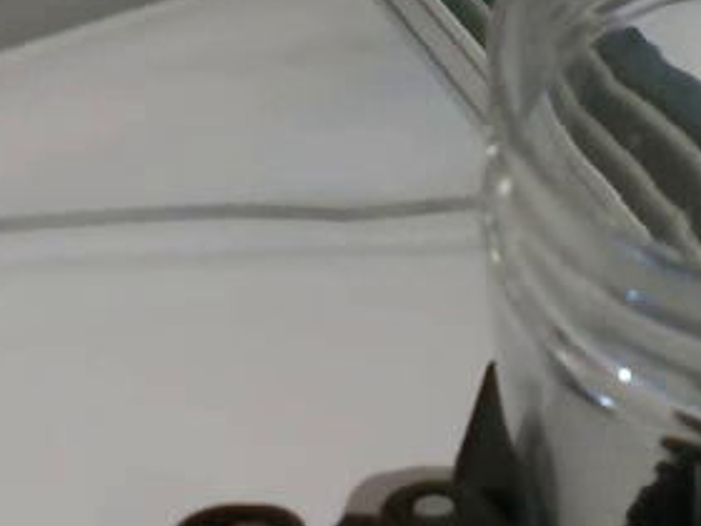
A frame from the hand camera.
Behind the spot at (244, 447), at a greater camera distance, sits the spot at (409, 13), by 13.7 cm.
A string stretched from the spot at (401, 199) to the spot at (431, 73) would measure 10.1 cm.
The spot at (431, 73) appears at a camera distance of 86.5 cm.
